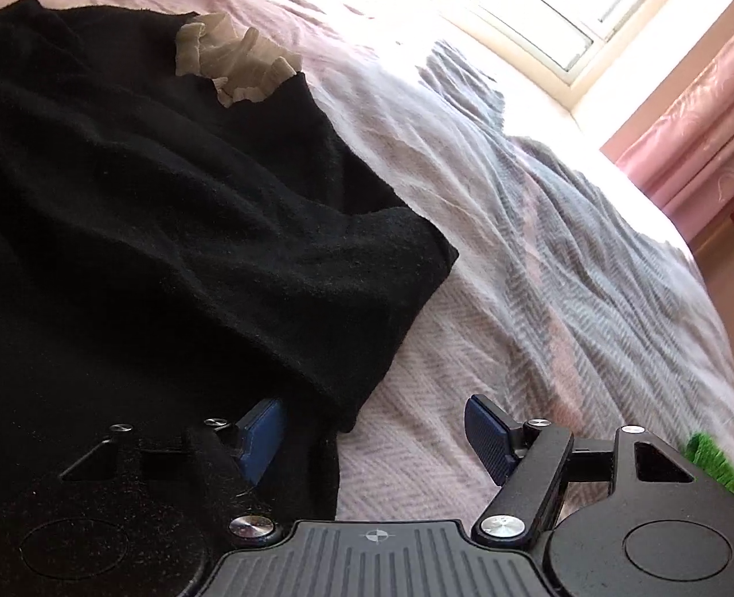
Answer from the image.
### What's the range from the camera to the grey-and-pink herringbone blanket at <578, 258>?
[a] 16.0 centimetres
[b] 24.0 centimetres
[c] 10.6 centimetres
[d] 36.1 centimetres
d

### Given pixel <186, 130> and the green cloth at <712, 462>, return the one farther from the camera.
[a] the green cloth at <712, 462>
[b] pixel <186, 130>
a

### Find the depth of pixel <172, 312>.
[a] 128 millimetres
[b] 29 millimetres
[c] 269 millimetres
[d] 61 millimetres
a

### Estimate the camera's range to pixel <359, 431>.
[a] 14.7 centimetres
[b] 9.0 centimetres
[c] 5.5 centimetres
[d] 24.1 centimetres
a

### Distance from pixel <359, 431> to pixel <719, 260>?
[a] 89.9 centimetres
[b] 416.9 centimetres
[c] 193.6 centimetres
c

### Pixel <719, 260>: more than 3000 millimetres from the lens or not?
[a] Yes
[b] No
b

